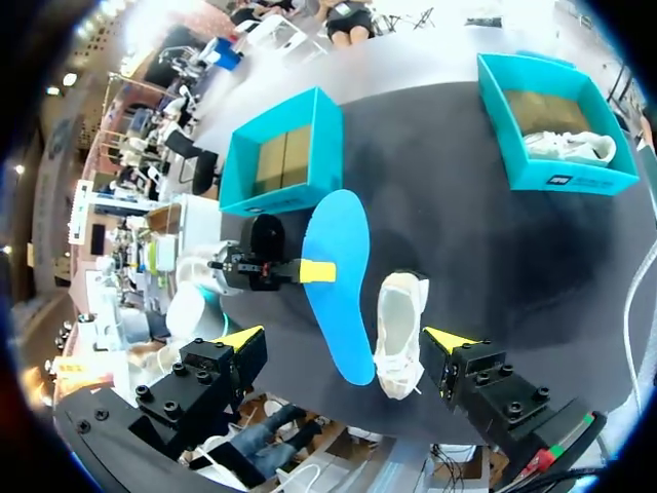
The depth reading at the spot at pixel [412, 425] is 41.0cm.
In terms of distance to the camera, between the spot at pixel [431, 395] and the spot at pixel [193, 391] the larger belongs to the spot at pixel [431, 395].
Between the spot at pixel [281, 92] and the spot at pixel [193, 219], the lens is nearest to the spot at pixel [193, 219].
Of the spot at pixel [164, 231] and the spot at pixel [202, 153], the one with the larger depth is the spot at pixel [202, 153].
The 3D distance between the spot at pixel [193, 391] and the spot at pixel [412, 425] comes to 59.4cm.
